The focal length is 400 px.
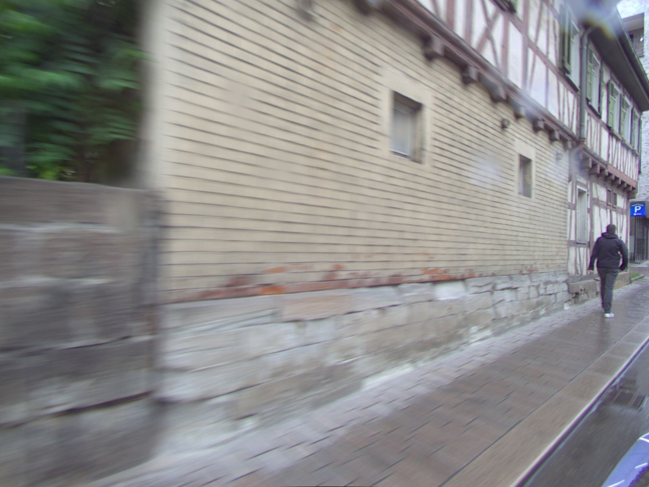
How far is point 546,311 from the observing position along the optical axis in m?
7.44

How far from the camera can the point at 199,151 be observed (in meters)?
2.63

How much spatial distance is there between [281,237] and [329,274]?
0.62 m

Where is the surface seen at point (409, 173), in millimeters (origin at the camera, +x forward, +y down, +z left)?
(4327, -727, -912)

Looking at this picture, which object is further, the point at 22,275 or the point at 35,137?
the point at 35,137

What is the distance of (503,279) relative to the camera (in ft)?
19.8

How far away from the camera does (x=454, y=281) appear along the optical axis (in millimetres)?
5161

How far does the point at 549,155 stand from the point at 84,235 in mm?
7920

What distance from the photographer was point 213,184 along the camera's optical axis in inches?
107

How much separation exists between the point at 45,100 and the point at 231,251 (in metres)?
1.48

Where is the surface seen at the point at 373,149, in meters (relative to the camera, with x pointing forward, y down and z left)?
(3.90, -0.87, -0.48)

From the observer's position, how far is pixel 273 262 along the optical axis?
3.07m

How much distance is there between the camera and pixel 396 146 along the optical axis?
4428 mm

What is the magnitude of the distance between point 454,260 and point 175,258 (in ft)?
11.8

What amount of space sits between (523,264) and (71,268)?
6.52 m

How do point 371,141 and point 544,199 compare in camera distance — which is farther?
point 544,199

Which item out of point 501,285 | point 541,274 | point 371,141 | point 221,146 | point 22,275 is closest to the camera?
point 22,275

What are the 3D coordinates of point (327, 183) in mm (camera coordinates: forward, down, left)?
(3466, -499, -28)

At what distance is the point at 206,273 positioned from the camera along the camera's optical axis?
2.72 m

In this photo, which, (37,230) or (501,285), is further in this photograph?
(501,285)

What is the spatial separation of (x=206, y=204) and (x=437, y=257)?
3.02m

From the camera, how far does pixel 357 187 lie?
3754 millimetres

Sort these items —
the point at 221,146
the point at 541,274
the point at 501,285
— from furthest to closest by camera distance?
the point at 541,274 → the point at 501,285 → the point at 221,146
